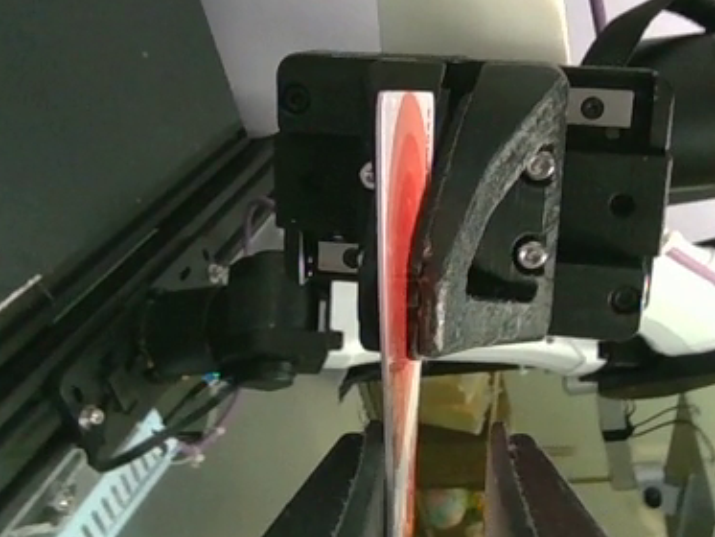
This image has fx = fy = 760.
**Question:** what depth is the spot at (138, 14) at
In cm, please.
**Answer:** 59.9 cm.

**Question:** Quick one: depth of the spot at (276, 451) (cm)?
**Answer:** About 74.1 cm.

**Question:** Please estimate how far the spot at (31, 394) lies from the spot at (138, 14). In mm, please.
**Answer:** About 304 mm, straight-line.

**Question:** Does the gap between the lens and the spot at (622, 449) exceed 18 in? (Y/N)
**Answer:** Y

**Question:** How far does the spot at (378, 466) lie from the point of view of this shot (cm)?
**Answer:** 8.9 cm, roughly.

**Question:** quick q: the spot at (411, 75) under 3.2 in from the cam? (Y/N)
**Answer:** N

